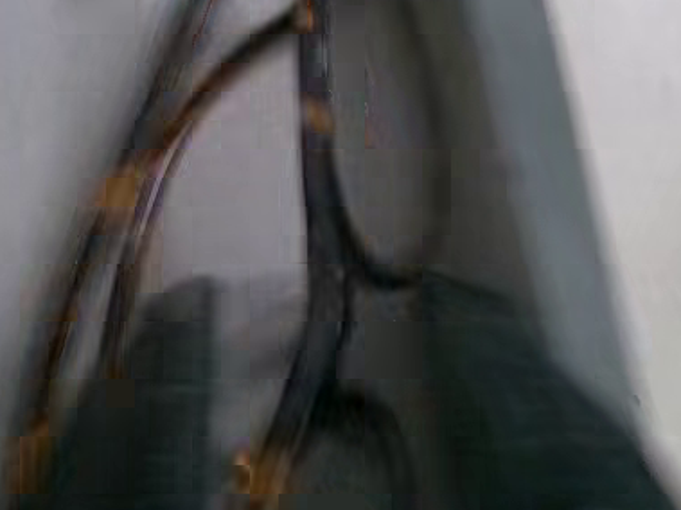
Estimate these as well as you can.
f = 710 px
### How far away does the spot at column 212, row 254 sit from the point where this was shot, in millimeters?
112 millimeters

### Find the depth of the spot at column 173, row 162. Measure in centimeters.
11.8 centimeters

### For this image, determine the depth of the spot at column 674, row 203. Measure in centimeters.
12.5 centimeters

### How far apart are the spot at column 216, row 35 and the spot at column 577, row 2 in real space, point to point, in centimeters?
6.4 centimeters

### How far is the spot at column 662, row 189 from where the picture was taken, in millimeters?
125 millimeters

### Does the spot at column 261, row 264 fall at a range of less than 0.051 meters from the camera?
no

